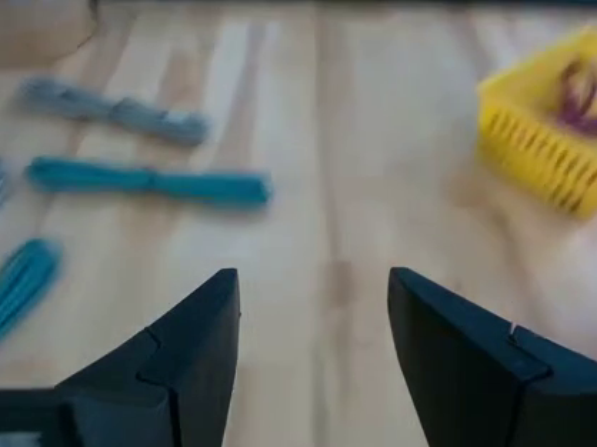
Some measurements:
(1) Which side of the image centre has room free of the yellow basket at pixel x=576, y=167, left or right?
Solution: left
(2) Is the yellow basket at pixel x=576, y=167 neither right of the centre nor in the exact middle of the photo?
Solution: no
